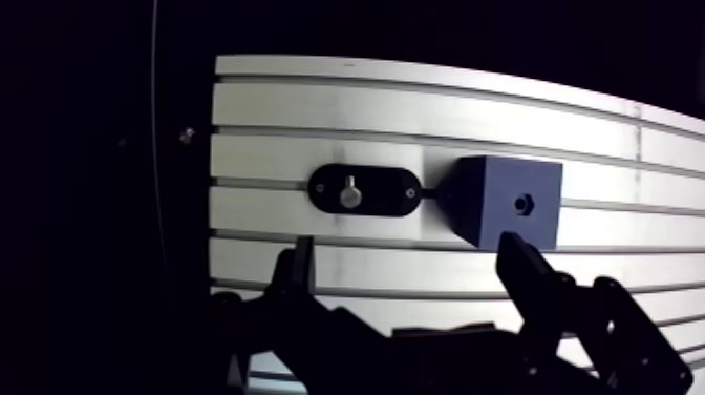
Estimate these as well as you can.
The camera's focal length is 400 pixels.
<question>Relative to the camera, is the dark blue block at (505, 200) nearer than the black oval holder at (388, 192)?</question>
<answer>Yes</answer>
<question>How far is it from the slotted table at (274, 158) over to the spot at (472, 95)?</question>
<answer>About 20.1 centimeters, straight-line.</answer>
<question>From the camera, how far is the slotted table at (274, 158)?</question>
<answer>That's 37.1 centimeters.</answer>
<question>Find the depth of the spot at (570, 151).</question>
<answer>Its depth is about 37.0 centimeters.</answer>
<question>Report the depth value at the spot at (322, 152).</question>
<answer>Roughly 37.0 centimeters from the viewpoint.</answer>
